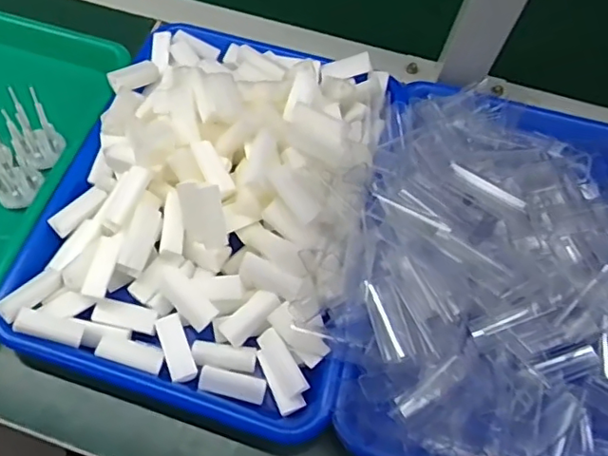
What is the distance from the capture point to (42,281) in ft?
1.325

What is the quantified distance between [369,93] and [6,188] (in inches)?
12.16

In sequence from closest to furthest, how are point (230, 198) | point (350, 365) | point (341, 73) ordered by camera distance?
point (350, 365) → point (230, 198) → point (341, 73)

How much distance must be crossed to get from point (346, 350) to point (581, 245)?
17.9cm

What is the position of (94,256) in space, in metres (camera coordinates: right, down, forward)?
(-0.154, 0.021, 0.414)

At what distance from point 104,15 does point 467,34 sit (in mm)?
362

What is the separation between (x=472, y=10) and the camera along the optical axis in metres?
0.498

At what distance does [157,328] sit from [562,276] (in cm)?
27.8

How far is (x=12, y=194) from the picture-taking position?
450 millimetres

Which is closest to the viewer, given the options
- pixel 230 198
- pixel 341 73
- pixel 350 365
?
pixel 350 365

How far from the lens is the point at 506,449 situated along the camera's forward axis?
405 millimetres

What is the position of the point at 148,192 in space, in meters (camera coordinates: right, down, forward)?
(-0.120, -0.028, 0.437)

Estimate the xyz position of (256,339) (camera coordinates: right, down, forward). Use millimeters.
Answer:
(-35, 78, 416)

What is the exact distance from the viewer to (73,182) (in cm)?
45.4

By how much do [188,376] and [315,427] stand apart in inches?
3.58

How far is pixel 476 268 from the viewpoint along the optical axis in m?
0.395

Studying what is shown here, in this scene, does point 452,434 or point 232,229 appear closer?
point 452,434

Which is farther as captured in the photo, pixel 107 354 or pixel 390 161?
pixel 390 161

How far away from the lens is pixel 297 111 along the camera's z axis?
446mm

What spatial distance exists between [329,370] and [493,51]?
11.92 inches

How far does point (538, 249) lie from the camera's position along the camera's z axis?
40.6 cm

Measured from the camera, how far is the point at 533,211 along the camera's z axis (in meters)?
0.406
